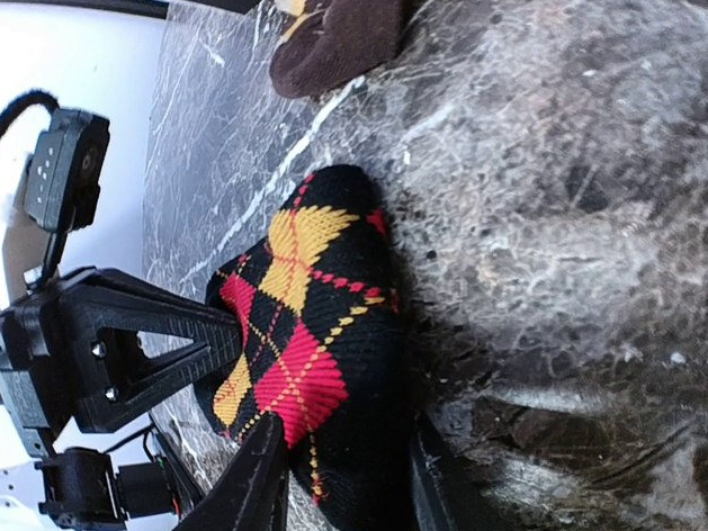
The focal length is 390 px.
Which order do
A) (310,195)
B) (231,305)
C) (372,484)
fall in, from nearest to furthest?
(372,484)
(310,195)
(231,305)

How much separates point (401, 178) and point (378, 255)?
22 mm

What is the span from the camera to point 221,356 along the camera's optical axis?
0.521 feet

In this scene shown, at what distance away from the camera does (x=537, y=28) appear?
6.5 centimetres

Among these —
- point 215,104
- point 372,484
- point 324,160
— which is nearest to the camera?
point 372,484

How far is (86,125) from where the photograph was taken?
0.123m

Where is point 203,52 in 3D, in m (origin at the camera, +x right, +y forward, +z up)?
(-0.127, 0.276, 0.182)

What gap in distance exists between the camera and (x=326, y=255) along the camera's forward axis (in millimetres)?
97

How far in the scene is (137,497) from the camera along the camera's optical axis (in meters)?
0.302

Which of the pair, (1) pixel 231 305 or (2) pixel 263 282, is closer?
(2) pixel 263 282

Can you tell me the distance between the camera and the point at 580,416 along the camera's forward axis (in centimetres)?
6.0

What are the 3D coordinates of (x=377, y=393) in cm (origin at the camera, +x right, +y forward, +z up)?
(0.5, 8.4, -2.9)

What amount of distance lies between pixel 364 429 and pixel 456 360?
0.026 meters

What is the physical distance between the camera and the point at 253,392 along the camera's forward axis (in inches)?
4.95

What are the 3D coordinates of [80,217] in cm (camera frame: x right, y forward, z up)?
(-12.2, 14.1, 2.1)

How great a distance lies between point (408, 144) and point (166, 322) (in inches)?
4.68

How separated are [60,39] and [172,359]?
2.284 ft

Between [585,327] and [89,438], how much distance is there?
66.7 centimetres

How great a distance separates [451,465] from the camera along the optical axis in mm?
79

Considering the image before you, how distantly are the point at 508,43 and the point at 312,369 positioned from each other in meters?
0.091

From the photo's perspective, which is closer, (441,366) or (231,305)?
(441,366)

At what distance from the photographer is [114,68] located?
0.530m

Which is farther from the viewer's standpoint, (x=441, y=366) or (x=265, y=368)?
(x=265, y=368)
